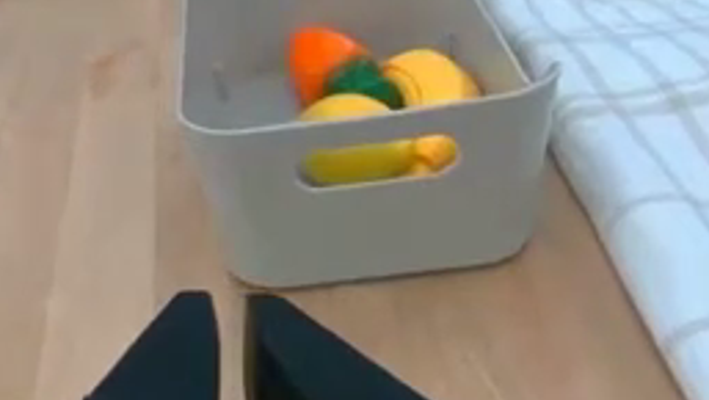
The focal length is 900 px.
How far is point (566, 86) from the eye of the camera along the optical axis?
428 millimetres

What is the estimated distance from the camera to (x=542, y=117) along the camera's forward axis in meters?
0.33

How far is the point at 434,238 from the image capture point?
1.159 ft

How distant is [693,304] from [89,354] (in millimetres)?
213

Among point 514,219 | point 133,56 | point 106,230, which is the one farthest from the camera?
point 133,56

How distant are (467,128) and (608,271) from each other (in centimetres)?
8.4

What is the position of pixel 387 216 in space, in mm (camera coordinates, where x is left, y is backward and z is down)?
(-11, -343, 6)

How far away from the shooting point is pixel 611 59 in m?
0.45

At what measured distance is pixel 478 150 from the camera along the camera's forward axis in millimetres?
330

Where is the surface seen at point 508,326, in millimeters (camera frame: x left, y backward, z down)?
(-53, -341, 45)

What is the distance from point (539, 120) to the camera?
332 millimetres

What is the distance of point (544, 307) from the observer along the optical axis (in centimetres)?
34.8

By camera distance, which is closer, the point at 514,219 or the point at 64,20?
the point at 514,219

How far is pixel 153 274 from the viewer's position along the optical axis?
1.233 ft

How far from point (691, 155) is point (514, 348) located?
119 millimetres

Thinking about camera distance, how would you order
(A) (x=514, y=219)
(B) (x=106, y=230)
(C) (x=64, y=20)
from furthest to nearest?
(C) (x=64, y=20) → (B) (x=106, y=230) → (A) (x=514, y=219)

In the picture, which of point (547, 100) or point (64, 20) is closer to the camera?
point (547, 100)

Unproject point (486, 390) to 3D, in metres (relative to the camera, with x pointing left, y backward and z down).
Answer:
(-0.042, -0.318, 0.064)

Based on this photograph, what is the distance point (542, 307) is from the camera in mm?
348

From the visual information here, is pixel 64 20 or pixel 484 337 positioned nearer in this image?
pixel 484 337

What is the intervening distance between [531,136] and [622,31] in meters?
0.17

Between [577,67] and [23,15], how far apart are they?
15.27 inches

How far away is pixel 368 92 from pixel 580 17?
0.14m
